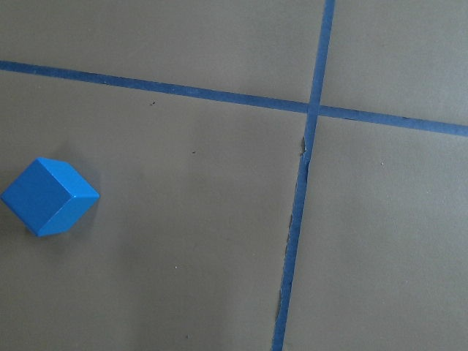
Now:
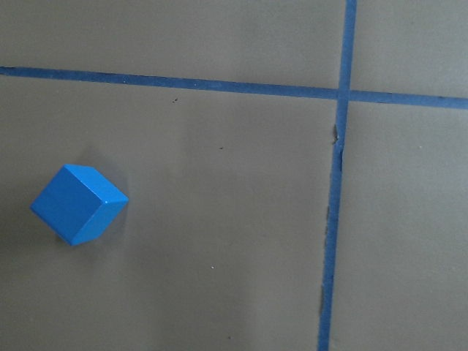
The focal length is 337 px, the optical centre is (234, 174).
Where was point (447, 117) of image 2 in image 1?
[410, 137]
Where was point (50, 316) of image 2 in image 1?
[15, 306]
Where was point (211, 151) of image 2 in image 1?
[183, 155]
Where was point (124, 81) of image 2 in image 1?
[105, 81]
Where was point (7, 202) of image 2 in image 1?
out of view
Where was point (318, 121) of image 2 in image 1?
[287, 133]
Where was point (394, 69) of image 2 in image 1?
[362, 88]
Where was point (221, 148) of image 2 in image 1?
[193, 152]
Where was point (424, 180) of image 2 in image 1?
[384, 195]
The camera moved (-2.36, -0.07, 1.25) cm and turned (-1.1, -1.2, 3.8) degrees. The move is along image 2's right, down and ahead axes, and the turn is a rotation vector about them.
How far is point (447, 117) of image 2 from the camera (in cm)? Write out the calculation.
Same point in image 1: (410, 137)
Lens distortion: small
Corrected for the turn = (410, 137) rotated by (1.1, 1.2, -3.8) degrees = (416, 118)
Disparity in x = 416 − 447 = -31 px
Pixels from centre = 416 − 234 = 182 px
Depth = (focal length × move right − pixels from centre × move ahead) / disparity = (337 × (-2.36) − 182 × 1.25) / (-31) = (-795.32 − 227.5) / (-31) = -1022.82 / (-31) = 33.0 cm
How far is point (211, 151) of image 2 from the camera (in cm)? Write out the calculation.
Same point in image 1: (183, 155)
Lens distortion: small
Corrected for the turn = (183, 155) rotated by (1.1, 1.2, -3.8) degrees = (189, 152)
Disparity in x = 189 − 211 = -22 px
Pixels from centre = 189 − 234 = -45 px
Depth = (focal length × move right − pixels from centre × move ahead) / disparity = (337 × (-2.36) − (-45) × 1.25) / (-22) = (-795.32 − (-56.25)) / (-22) = -739.07 / (-22) = 33.6 cm
